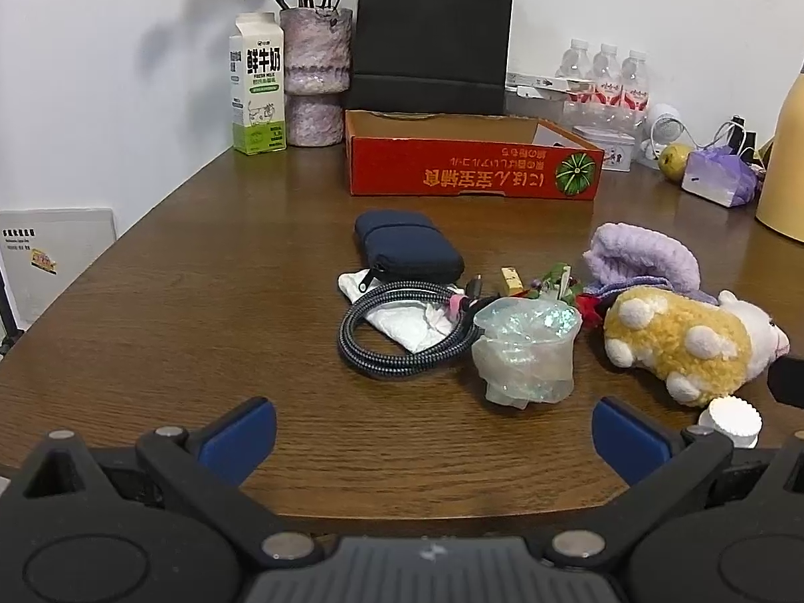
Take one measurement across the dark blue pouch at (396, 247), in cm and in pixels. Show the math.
Physical size: about 7.1 cm
Edges: (361, 249), (452, 245)
Size in pixels = sqrt((452 - 361)^2 + (249 - 245)^2) = 91 px
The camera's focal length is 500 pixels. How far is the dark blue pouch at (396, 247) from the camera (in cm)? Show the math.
Distance = focal length * physical size / size in pixels = 500 * 7.1 / 91 = 39.0 cm
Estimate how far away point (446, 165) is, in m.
0.581
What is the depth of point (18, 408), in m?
0.221
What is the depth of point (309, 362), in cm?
30.0
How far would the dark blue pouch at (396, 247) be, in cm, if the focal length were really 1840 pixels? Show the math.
Distance = focal length * physical size / size in pixels = 1840 * 7.1 / 91 = 143.6 cm
